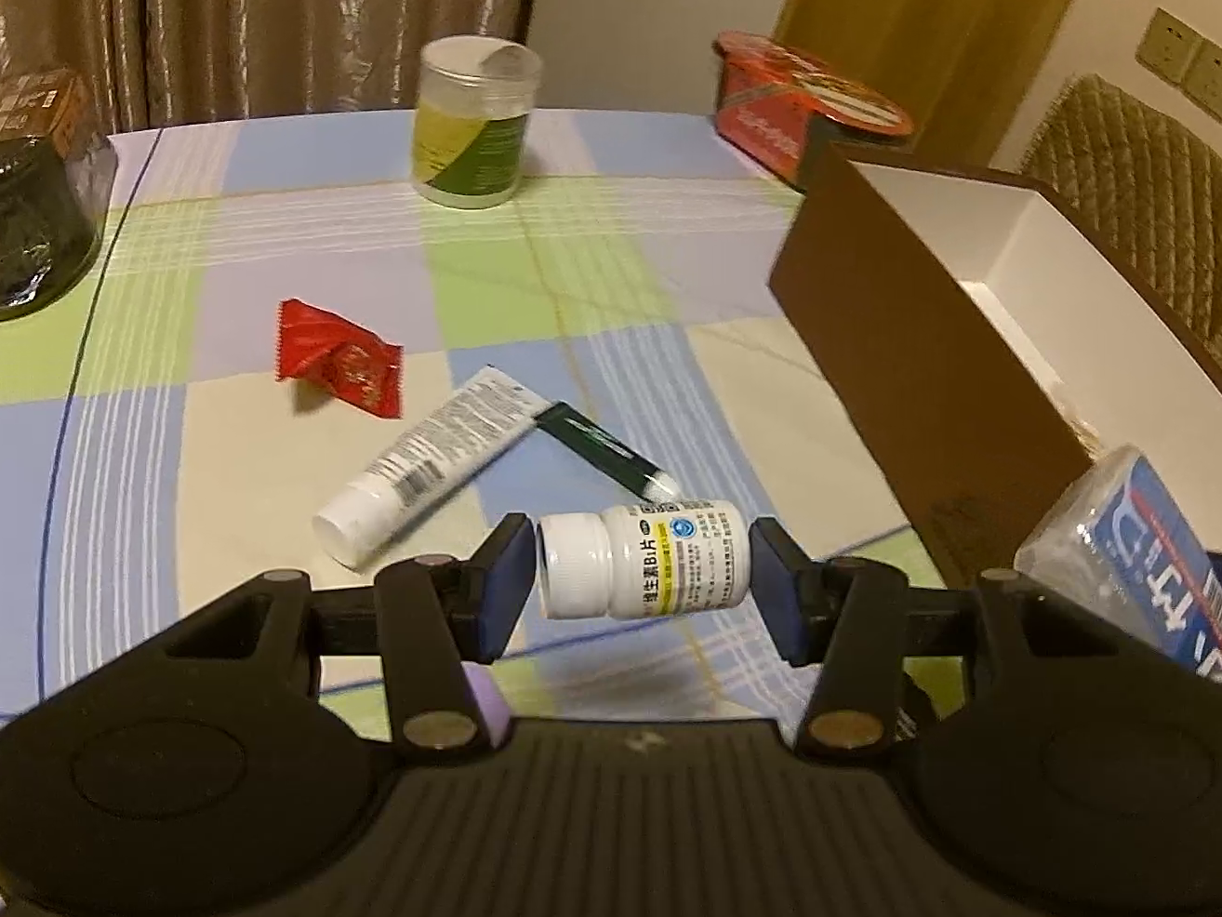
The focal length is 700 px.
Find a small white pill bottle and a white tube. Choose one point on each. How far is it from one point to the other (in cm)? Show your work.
Small white pill bottle: at (630, 560), depth: about 14.2 cm
White tube: at (490, 409), depth: about 33.5 cm
Difference across the image: about 7.5 cm
Depth difference = 33.5 - 14.2 = 19.3 cm
Straight-line distance = sqrt(difference across the image^2 + depth difference^2) = sqrt(7.5^2 + 19.3^2) = 20.7 cm
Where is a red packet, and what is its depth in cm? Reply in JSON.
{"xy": [325, 351], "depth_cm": 30.1}
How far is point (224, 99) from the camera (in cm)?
117.5
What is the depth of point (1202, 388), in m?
0.374
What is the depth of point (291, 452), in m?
0.294
